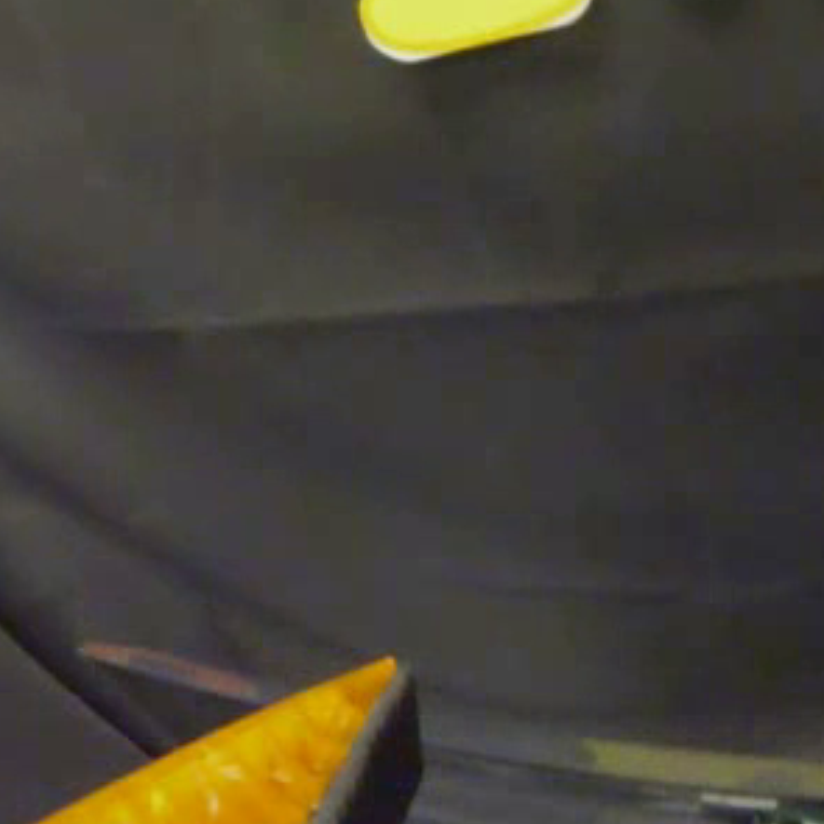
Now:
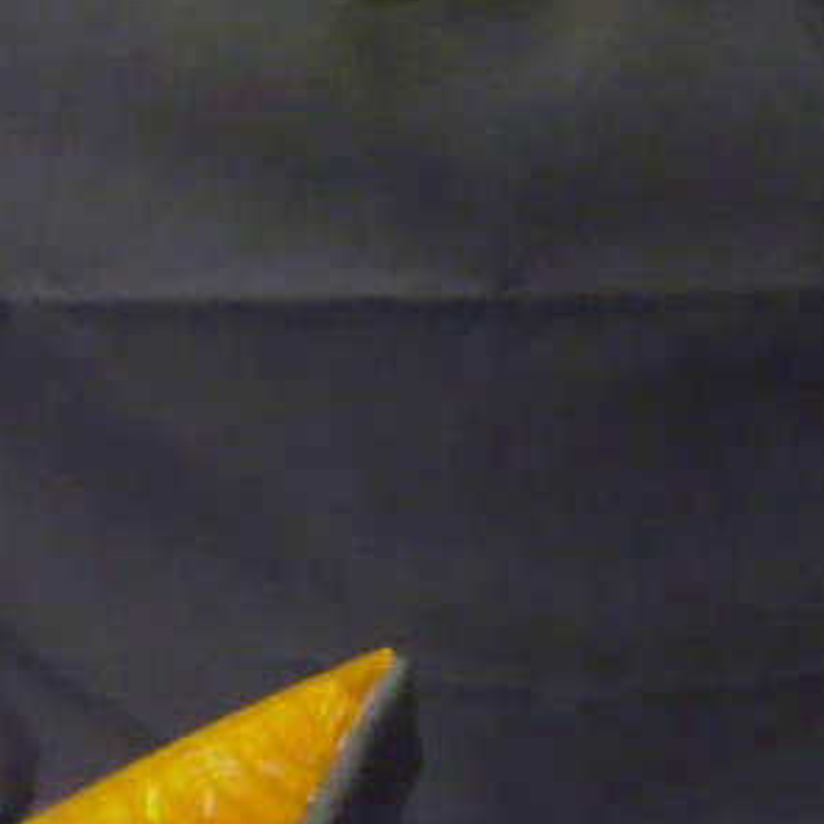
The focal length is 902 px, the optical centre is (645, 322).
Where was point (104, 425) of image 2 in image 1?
[287, 419]
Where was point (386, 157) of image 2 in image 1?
[479, 193]
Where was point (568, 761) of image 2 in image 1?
[728, 654]
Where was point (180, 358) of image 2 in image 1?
[340, 363]
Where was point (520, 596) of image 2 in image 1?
[668, 527]
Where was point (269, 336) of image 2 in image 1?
[413, 341]
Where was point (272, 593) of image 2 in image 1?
[456, 535]
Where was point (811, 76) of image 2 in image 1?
out of view
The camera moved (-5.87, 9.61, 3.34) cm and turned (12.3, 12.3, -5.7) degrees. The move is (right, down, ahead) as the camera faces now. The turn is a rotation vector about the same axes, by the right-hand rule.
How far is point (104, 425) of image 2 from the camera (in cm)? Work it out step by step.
Same point in image 1: (287, 419)
Lens distortion: too large to triangulate
Depth by eye: about 48.3 cm
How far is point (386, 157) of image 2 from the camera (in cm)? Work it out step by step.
Same point in image 1: (479, 193)
Lens distortion: too large to triangulate
Depth by eye: about 40.8 cm
